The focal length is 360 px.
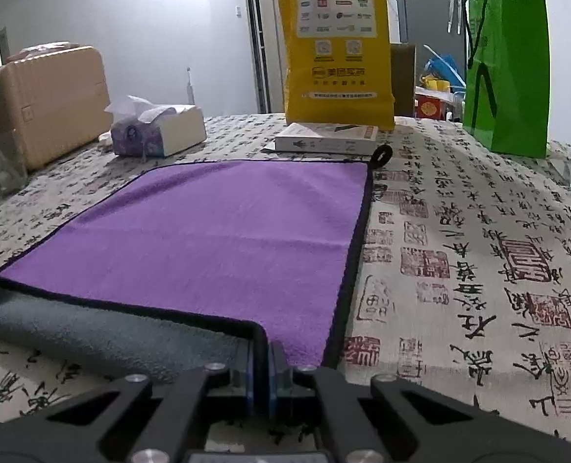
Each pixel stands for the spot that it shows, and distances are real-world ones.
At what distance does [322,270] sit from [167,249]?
119 millimetres

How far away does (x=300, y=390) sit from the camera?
8.9 cm

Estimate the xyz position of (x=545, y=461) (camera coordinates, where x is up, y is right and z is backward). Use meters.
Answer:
(-0.039, 0.048, -0.043)

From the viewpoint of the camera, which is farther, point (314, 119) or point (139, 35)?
point (139, 35)

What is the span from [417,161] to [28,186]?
1.983 feet

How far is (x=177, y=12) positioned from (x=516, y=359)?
316.2cm

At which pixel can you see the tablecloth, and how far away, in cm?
(479,266), 22.4 cm

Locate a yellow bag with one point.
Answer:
[339, 36]

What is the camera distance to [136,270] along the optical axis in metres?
0.24

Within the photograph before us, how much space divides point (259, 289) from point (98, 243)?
16.3cm

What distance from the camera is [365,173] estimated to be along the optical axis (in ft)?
1.22

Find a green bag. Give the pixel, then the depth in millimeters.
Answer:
(508, 70), 409 millimeters

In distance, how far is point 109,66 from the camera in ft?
9.35

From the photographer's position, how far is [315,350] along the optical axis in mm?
166

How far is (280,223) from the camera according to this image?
0.940 feet

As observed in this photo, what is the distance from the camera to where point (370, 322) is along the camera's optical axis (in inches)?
7.33

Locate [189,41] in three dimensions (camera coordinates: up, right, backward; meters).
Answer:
(1.564, -0.741, -2.611)

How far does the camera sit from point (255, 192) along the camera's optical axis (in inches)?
13.62

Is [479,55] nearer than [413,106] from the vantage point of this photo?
Yes

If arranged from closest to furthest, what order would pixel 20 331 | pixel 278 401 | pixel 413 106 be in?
pixel 278 401
pixel 20 331
pixel 413 106
